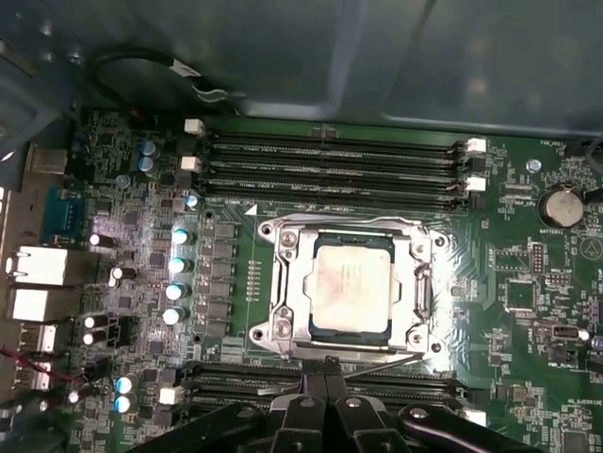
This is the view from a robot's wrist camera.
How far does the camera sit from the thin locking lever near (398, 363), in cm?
approx. 19.4 cm
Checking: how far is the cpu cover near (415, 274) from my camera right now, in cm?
approx. 19.6 cm
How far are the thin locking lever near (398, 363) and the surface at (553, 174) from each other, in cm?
approx. 13.7 cm
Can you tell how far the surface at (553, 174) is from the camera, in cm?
approx. 20.8 cm
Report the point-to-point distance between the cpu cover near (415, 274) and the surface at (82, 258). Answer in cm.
approx. 17.0 cm
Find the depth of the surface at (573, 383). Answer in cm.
approx. 19.5 cm
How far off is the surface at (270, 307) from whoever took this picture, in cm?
approx. 19.4 cm
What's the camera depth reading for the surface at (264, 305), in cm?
approx. 19.8 cm
